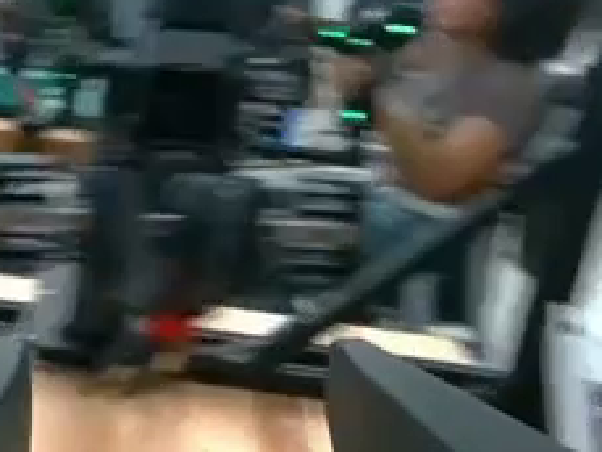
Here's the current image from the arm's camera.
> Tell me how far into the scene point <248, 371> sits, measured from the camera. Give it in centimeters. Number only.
71.9
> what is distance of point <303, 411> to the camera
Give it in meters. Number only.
0.703
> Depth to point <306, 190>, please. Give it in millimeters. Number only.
411
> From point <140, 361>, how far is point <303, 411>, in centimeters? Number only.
13.9
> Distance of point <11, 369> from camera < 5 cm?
no
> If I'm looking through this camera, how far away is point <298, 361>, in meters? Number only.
0.746
